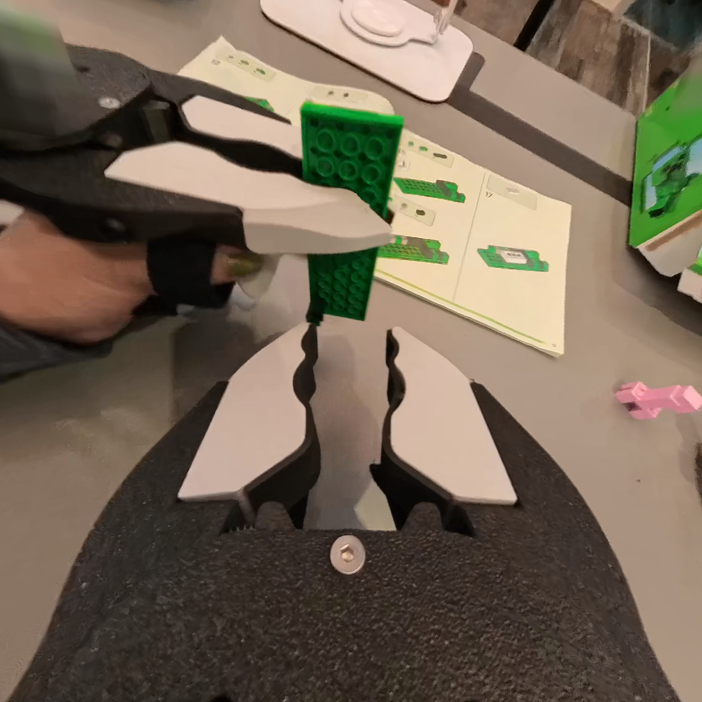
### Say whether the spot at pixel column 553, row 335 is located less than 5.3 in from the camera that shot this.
no

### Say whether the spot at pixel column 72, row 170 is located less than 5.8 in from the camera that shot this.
yes

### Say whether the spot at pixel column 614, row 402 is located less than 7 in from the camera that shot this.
no

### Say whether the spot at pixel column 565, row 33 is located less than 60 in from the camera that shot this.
no

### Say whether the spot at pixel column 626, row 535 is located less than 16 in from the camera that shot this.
yes

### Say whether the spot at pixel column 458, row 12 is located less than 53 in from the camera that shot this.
no

